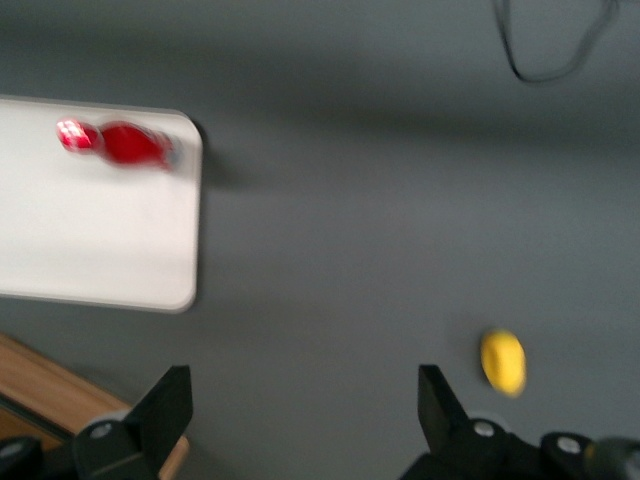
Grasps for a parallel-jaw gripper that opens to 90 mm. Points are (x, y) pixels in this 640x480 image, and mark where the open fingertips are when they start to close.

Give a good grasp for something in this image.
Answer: [[472, 356], [526, 358]]

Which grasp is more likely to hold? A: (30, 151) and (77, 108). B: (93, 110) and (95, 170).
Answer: B

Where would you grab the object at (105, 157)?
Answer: [[74, 161], [123, 120]]

